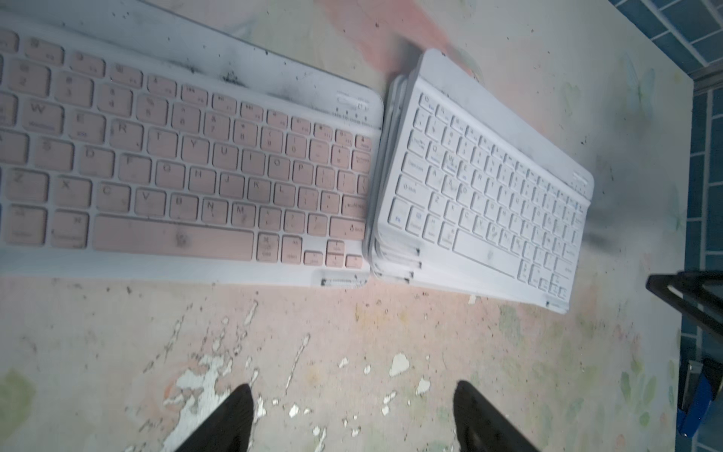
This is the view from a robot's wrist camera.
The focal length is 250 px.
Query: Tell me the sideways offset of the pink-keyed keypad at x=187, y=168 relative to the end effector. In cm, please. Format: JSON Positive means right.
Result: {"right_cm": -10}
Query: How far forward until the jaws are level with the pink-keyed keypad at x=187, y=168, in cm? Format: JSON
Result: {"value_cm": 9}
